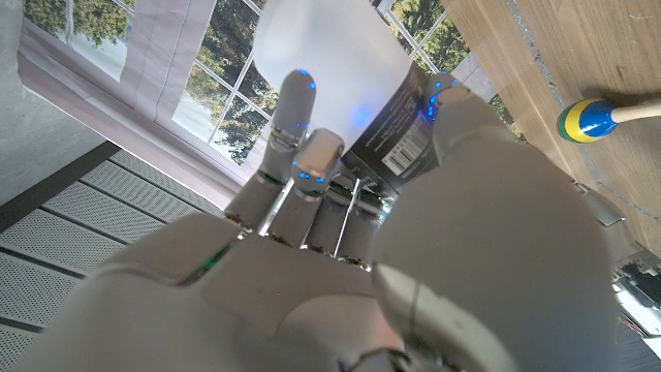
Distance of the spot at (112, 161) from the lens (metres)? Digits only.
1.323
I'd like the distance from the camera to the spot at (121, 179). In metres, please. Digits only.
1.320
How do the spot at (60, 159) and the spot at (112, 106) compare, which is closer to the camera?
spot at (112, 106)
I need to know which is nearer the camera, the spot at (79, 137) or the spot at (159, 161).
spot at (159, 161)
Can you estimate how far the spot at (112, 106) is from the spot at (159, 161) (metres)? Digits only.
0.180
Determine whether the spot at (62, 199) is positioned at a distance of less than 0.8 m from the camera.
No.
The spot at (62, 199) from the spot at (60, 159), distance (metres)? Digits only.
0.181
